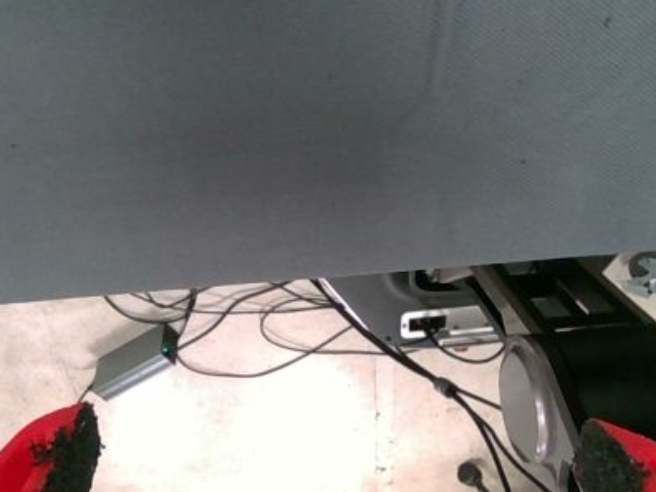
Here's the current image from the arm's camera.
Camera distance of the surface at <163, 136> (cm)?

The camera is 19.1 cm from the surface at <163, 136>.

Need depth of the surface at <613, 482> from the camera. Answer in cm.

Its depth is about 8.8 cm.

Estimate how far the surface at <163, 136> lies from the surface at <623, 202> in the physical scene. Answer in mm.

Just about 153 mm.

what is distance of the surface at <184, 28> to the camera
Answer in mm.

Depth: 173 mm.

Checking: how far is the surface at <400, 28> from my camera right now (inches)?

Roughly 7.1 in.

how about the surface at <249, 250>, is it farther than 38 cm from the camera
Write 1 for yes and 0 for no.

0

